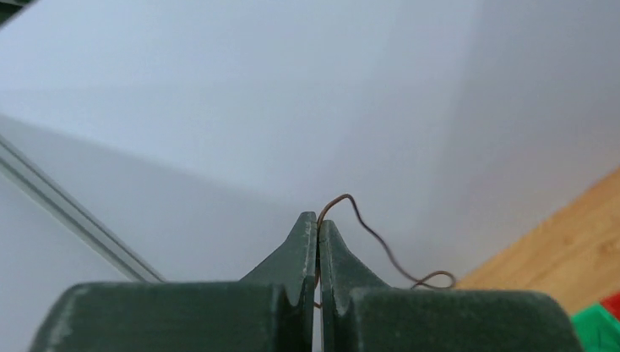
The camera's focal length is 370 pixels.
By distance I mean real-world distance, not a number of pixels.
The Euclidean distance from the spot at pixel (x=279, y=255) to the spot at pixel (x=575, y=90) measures 90 cm.
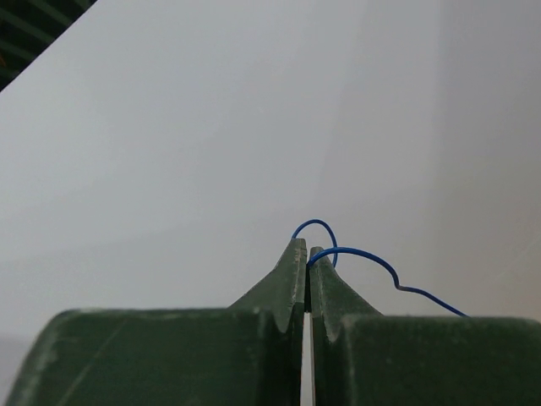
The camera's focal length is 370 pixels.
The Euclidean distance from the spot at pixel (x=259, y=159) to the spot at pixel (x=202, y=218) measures 12 cm.
